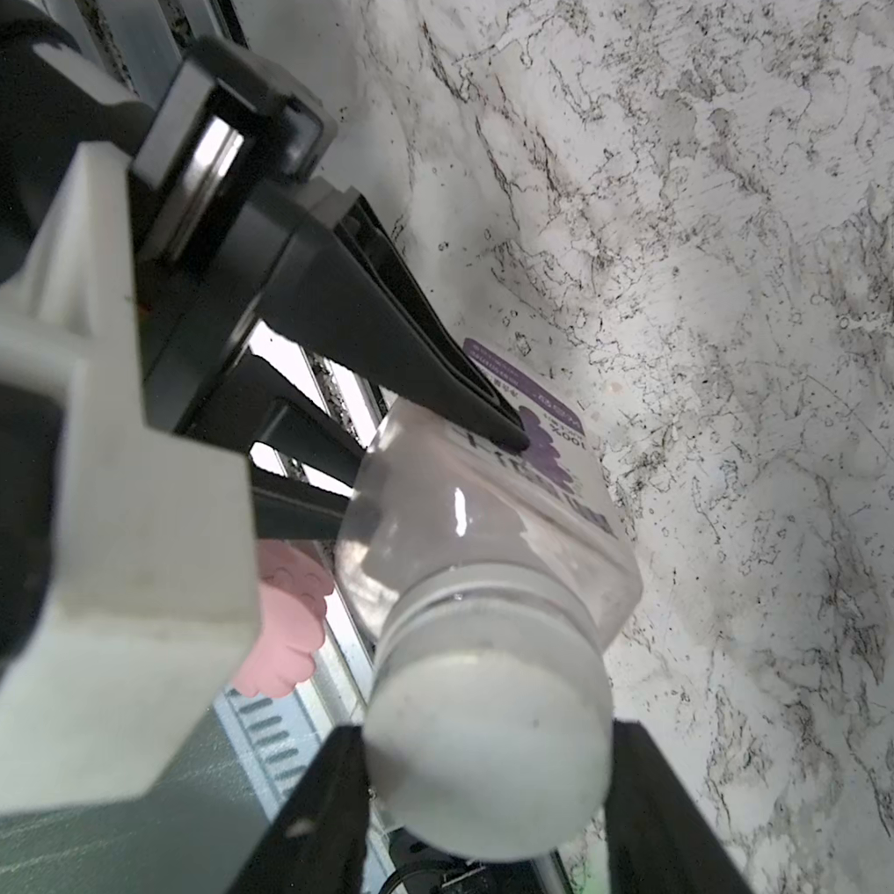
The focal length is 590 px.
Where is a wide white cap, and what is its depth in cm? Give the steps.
Position in the image: (488, 737)
Edges: (368, 708), (612, 715)
Apparent size = √((612 - 368)² + (715 - 708)²) = 244 px
True size ≈ 3.6 cm
Distance from the camera = focal length · true size / apparent size = 590 · 3.6 / 244 = 8.7 cm
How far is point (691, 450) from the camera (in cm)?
30.6
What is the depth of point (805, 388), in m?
0.306
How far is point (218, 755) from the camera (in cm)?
31.1
